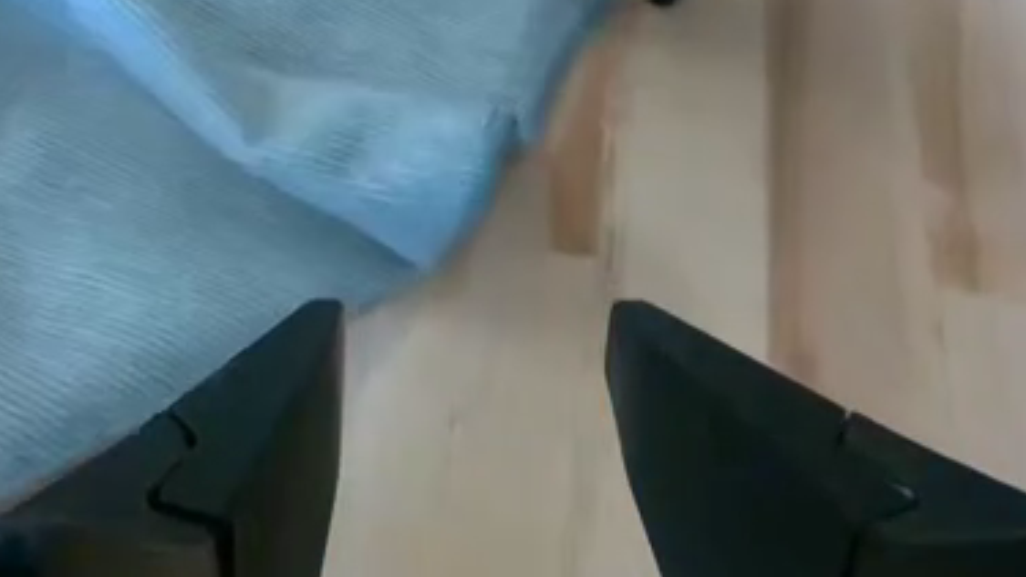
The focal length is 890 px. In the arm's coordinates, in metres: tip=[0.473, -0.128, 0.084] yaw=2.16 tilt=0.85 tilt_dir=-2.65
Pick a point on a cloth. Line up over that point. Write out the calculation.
Cloth: at (9, 124)
Spot straight below the gripper: (409, 485)
Offset right in the image ≈ -0.097 m
Offset up in the image ≈ 0.078 m
Image right, in the arm's axes = (cos(yaw), sin(yaw)) = (cos(2.16), sin(2.16)) = (-0.556, 0.831)
Image up, in the arm's axes = (-sin(yaw), cos(yaw)) = (-0.831, -0.556)
Move = offset right × image right + offset up × image up = -0.097 × (-0.556, 0.831) + 0.078 × (-0.831, -0.556) = (-0.011, -0.124) m
New position = tip + move = (0.473, -0.128) + (-0.011, -0.124) = (0.462, -0.252) m
Distance to move = √((-0.011)² + (-0.124)²) = 0.124 m
Lined up already (within 0.02 m)? 0.124 ≥ 0.02, so no
